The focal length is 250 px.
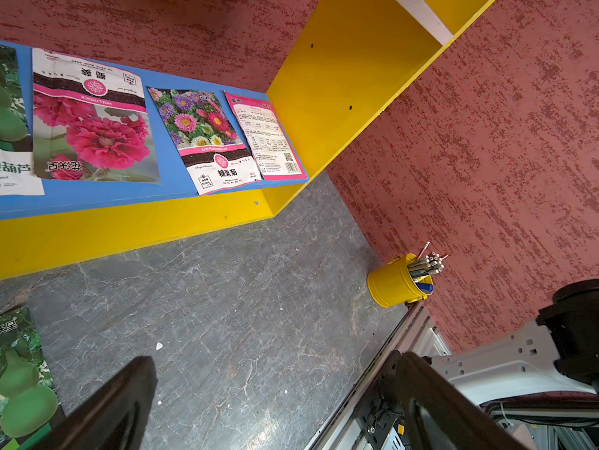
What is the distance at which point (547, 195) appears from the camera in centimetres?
56.9

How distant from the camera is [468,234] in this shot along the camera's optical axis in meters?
0.67

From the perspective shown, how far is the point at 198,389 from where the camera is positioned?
341mm

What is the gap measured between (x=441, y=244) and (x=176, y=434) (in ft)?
2.28

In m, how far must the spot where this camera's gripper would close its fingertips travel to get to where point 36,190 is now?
0.27

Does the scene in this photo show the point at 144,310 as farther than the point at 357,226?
No

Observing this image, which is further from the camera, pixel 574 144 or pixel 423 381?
pixel 574 144

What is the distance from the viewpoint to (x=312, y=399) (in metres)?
0.44

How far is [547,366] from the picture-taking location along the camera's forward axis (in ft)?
0.94

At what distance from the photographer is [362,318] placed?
1.992ft

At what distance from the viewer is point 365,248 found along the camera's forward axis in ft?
2.45

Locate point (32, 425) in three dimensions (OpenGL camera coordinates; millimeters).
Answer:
(-273, -192, -231)

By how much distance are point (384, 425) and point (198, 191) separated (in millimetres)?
515

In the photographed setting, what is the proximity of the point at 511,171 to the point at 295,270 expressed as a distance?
50.7 cm

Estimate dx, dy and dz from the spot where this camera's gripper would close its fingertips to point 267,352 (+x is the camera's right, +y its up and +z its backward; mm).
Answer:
(-48, -153, -332)

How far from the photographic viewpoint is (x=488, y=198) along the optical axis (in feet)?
2.06

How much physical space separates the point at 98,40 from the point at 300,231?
1.701 ft

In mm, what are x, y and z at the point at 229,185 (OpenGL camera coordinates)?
(-100, 52, -347)

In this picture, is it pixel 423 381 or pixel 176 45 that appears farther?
pixel 176 45

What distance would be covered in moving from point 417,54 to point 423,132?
0.38 m

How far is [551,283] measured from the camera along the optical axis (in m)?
0.60

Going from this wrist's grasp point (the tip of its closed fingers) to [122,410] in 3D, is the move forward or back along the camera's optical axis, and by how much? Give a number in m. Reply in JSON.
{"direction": "back", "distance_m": 0.024}

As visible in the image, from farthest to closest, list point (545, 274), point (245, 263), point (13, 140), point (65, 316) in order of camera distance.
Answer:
point (545, 274) > point (245, 263) > point (65, 316) > point (13, 140)

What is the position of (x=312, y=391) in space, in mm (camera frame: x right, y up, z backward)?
(20, -272, -449)

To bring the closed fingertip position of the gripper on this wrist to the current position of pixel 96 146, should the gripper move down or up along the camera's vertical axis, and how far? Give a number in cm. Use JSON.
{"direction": "up", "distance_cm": 12.9}

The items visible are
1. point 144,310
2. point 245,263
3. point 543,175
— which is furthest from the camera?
point 543,175

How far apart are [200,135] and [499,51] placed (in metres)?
0.62
